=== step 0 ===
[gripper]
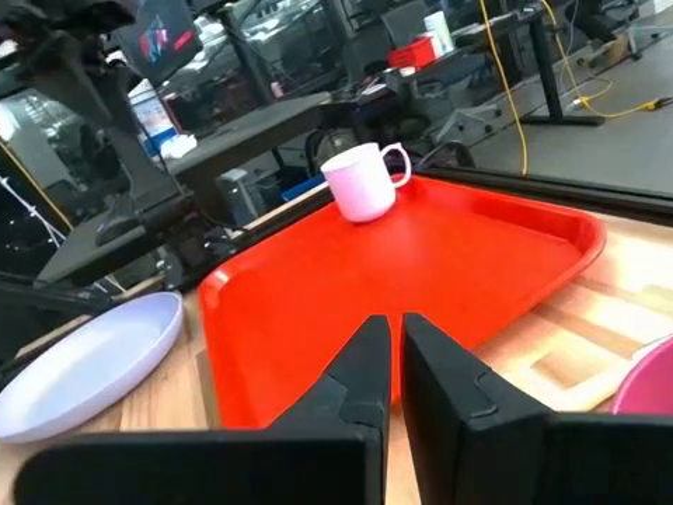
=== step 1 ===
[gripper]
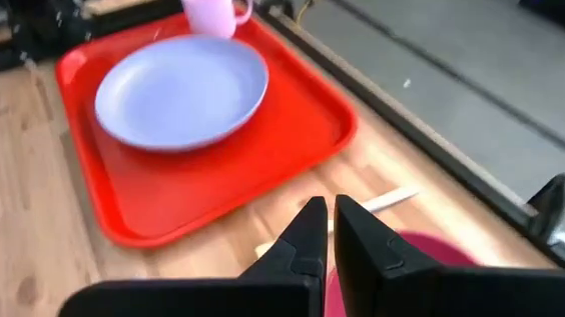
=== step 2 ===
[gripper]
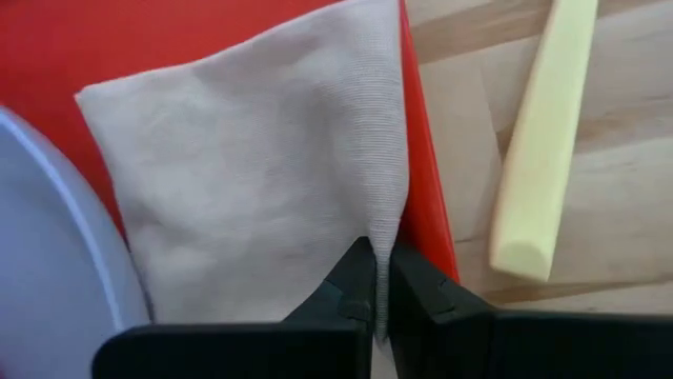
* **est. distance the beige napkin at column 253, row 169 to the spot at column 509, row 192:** 3.6 in
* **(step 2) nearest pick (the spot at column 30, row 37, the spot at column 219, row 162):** The spot at column 219, row 162
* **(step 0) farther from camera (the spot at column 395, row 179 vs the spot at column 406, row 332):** The spot at column 395, row 179
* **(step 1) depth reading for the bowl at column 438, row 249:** 11.1 in
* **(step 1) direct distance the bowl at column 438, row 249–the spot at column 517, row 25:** 113.9 in
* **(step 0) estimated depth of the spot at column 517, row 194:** 21.2 in
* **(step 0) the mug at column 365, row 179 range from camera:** 24.9 in
